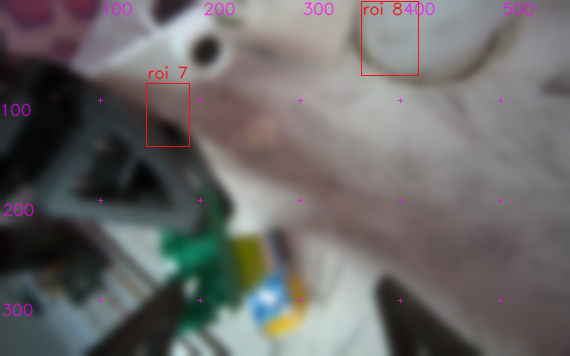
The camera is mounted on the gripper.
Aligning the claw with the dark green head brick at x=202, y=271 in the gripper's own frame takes 4 cm left and 0 cm up.
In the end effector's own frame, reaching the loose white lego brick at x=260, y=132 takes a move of 3 cm left, 2 cm up and 18 cm forward.
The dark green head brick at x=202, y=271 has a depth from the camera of 10 cm.
